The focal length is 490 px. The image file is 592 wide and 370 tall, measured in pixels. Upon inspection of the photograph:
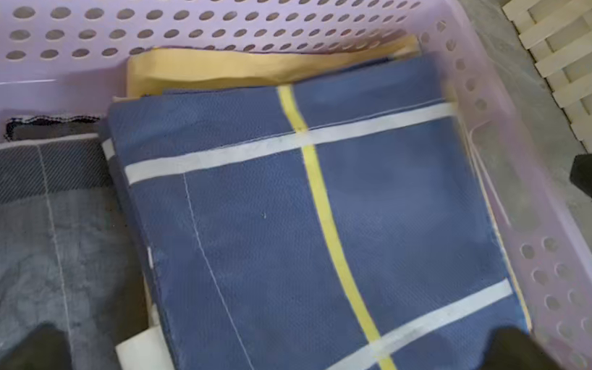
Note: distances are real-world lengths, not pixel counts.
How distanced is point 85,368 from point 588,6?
0.541 metres

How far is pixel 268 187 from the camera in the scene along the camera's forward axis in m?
0.253

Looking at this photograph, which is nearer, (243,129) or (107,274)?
(107,274)

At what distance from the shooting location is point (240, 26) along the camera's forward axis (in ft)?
0.874

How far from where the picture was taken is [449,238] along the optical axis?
30.8cm

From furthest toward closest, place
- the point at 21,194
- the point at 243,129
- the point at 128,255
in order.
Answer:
the point at 243,129 > the point at 128,255 > the point at 21,194

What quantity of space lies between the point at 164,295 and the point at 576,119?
50.6 cm

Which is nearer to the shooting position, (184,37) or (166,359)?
(166,359)

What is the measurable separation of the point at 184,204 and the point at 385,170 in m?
0.130

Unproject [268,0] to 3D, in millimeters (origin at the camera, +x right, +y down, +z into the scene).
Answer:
(-15, -95, 254)

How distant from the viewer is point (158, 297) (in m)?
0.203

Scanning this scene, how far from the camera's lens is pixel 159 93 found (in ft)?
0.828

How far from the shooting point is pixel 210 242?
0.738 feet

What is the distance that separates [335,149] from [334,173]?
13mm

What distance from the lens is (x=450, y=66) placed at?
1.118ft

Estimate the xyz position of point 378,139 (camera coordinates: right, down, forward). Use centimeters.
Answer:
(5.0, -2.8, 30.2)

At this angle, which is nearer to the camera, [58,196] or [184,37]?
[58,196]

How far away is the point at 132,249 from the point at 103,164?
3.9cm

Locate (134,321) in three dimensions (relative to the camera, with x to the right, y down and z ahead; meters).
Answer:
(-0.070, 0.052, 0.219)

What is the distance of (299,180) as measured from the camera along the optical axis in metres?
0.265

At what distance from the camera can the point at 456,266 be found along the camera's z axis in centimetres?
30.5

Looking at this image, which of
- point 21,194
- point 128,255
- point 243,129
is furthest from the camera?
point 243,129

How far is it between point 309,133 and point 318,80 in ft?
0.112
